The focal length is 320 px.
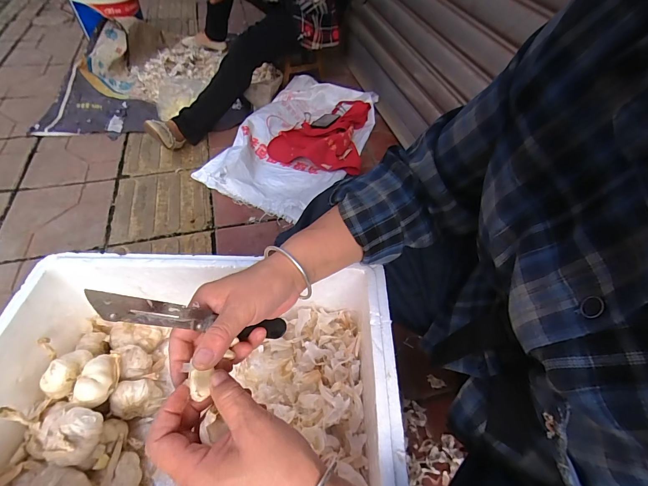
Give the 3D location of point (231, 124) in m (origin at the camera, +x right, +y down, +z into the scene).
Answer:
(-0.390, -0.499, 1.352)

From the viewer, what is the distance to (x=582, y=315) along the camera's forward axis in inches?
7.35

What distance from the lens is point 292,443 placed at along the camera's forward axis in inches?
8.65

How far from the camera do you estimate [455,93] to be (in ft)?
3.305

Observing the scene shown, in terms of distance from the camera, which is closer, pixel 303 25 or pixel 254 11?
pixel 303 25

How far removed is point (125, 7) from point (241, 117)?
79.1cm

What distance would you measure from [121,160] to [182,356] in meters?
1.192

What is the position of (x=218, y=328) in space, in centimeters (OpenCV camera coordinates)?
(-8.2, 6.6, 24.9)

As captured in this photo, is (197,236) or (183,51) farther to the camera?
(183,51)

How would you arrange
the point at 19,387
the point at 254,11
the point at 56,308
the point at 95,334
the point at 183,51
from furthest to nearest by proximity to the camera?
the point at 254,11 > the point at 183,51 > the point at 95,334 > the point at 56,308 > the point at 19,387

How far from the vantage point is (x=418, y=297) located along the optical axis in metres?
0.452

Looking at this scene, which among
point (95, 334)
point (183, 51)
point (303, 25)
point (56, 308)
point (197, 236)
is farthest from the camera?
point (183, 51)

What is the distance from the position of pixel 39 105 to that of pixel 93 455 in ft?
5.267

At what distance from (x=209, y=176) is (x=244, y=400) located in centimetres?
97.7

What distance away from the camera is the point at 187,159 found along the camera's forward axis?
1.200 meters

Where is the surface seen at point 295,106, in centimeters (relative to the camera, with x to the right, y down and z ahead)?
(-12.6, -61.0, 143.0)

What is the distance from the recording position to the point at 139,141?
1244 millimetres

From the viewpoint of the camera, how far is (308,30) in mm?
1279

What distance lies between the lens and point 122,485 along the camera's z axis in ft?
1.161

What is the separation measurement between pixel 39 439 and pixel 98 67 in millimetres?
1650

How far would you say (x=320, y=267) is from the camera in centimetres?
32.3

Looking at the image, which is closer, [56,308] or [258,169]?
[56,308]

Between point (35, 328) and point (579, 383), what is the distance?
0.531 meters
